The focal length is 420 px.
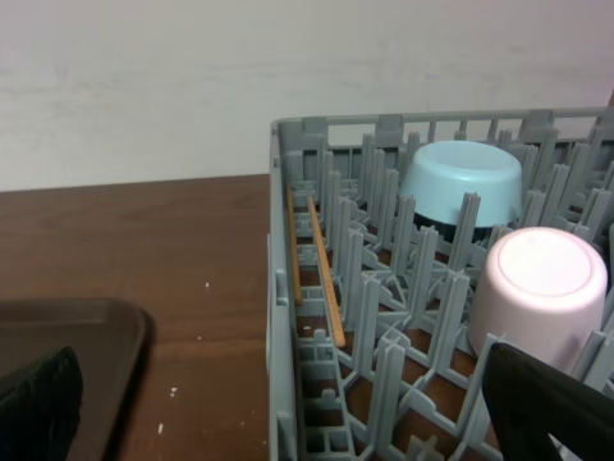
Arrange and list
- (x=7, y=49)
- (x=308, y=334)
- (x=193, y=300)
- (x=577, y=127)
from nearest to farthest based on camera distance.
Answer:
(x=308, y=334)
(x=193, y=300)
(x=7, y=49)
(x=577, y=127)

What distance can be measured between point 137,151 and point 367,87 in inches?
13.12

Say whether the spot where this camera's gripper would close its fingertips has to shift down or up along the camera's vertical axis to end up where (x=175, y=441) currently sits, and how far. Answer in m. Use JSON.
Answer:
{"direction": "down", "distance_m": 0.100}

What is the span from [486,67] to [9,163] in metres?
0.678

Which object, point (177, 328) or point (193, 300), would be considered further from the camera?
point (193, 300)

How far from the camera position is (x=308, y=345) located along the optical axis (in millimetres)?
305

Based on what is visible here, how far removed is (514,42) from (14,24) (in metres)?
0.640

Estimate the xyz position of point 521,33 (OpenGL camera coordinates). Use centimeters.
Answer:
(28.4, 26.2, -57.3)

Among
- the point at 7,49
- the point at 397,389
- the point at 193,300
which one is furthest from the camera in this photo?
the point at 7,49

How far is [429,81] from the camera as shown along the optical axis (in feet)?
1.918

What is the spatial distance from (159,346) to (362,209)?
29.1 centimetres

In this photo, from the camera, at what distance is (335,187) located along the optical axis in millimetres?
392

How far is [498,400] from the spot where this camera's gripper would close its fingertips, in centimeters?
5.0

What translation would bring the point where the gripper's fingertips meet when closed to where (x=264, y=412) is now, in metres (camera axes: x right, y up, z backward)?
(-0.021, -0.088, -0.183)

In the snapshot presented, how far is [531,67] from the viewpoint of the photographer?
0.599 m

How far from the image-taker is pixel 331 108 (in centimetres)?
58.2

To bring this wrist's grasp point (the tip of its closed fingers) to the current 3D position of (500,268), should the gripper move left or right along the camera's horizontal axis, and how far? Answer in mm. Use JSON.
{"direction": "right", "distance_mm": 118}

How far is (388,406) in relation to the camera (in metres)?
0.224

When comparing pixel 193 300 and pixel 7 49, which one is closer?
pixel 193 300

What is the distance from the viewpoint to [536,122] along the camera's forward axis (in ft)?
1.773

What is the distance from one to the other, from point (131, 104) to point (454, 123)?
0.422 meters

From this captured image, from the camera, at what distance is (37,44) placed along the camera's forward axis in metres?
0.480

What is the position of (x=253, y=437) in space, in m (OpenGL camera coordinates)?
(-0.034, -0.131, -0.261)

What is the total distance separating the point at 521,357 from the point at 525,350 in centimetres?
17.7

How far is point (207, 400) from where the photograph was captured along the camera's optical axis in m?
0.284

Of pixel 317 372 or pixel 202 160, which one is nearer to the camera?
pixel 317 372

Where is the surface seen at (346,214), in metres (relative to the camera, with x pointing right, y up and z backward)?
(0.031, 0.013, -0.344)
